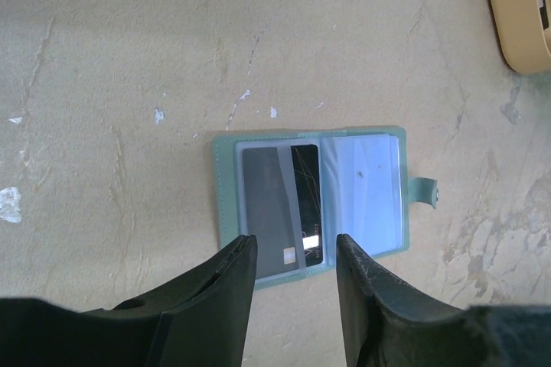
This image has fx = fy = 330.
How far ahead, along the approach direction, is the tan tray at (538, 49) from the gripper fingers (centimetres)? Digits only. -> 21.3
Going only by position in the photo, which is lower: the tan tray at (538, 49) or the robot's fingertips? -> The robot's fingertips.
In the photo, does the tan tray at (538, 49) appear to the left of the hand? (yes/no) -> No.
